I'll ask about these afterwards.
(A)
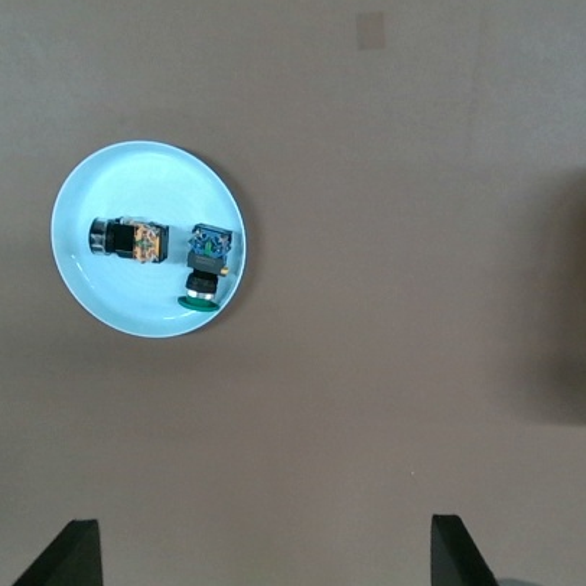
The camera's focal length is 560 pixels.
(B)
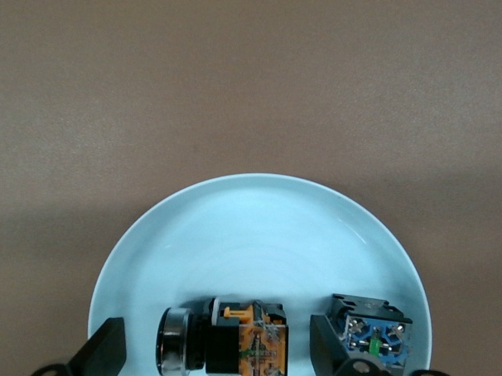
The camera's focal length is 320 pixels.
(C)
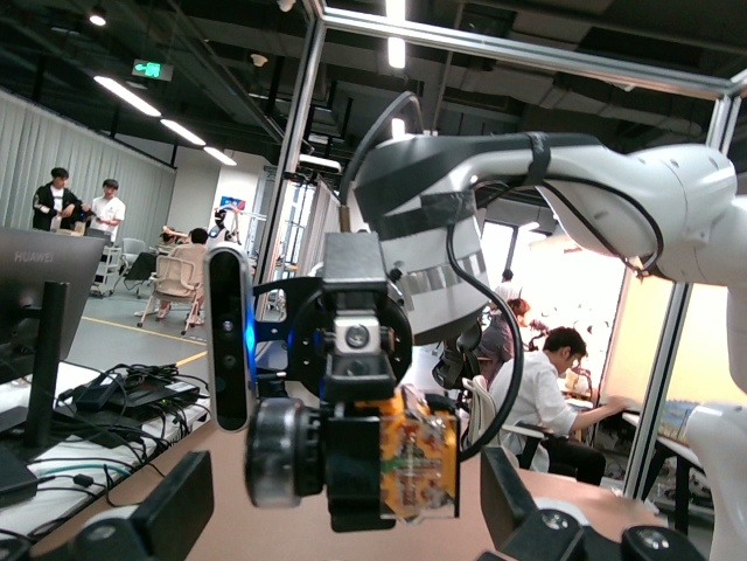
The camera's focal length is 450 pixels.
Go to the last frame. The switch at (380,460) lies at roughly 18 cm from the camera.
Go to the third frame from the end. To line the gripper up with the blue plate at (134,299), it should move 16 cm left and 5 cm up.
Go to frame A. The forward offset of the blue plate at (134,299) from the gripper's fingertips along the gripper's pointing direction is 39 cm.
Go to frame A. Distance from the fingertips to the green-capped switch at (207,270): 37 cm.
